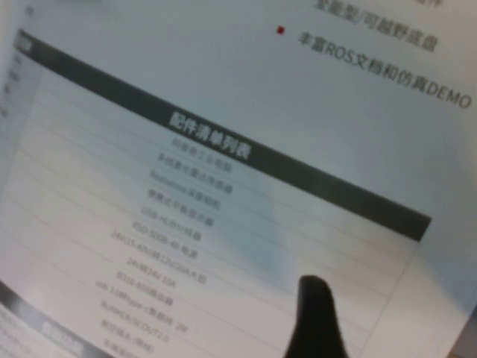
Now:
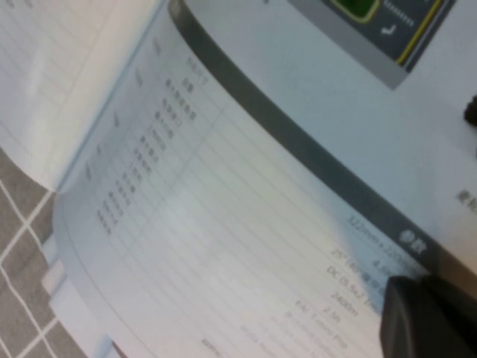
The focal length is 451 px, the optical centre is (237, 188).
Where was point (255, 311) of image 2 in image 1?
[57, 315]
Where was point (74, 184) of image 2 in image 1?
out of view
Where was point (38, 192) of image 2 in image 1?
out of view
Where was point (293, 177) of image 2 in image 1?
[55, 188]
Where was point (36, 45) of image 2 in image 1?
out of view
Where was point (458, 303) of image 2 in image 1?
on the gripper
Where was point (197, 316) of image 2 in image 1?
[18, 342]
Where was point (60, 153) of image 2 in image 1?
out of view
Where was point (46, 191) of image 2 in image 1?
out of view
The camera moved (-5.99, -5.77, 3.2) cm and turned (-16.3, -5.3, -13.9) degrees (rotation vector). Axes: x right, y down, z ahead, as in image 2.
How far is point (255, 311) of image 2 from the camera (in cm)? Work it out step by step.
Same point in image 1: (57, 315)
Lens distortion: small
With the camera's turn undone = (57, 315) rotated by (16.3, 5.3, 13.9) degrees = (99, 144)
Shift in y = 144 - 311 = -167 px
Pixels from centre = 144 - 188 = -44 px
Depth = (focal length * move down - pixels from centre * move ahead) / shift = (451 * (-5.77) - (-44) * 3.2) / (-167) = (-2602.27 - (-140.8)) / (-167) = -2461.47 / (-167) = 14.7 cm
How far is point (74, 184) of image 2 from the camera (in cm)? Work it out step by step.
Same point in image 1: out of view, so can't triangulate
Estimated depth ≈ 20.4 cm
